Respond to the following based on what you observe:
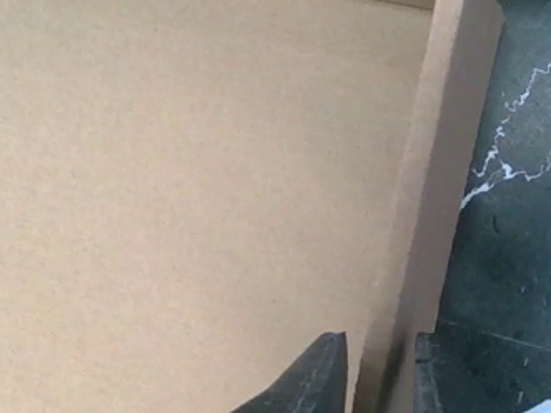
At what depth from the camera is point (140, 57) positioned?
21.4cm

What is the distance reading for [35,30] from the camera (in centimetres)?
22.8

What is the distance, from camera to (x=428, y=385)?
10.7cm

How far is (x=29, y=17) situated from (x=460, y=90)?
0.452 feet

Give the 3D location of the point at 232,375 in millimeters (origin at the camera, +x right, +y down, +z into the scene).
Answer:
(-11, 48, 205)

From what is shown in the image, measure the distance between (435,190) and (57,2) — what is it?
134 mm

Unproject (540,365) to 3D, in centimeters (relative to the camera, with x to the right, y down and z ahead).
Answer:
(6.8, 4.1, 17.6)

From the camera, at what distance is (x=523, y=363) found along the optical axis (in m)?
0.18

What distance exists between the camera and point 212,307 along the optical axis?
207 millimetres

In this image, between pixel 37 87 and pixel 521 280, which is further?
pixel 37 87

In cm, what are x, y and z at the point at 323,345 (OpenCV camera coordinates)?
(0.9, 2.6, 13.4)

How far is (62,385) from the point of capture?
226 millimetres

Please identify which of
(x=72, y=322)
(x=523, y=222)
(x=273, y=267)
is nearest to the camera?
(x=523, y=222)

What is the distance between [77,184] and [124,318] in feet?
0.14

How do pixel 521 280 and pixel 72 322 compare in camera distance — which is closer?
pixel 521 280

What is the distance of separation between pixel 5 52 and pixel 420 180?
5.83 inches

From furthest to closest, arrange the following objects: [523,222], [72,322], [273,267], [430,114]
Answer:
[72,322], [273,267], [523,222], [430,114]

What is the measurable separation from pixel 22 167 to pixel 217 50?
0.229ft

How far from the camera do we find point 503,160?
179mm

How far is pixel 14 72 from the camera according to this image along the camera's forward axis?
0.23 meters

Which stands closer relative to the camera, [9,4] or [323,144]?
[323,144]

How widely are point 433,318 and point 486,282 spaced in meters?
0.02

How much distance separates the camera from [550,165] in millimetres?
175
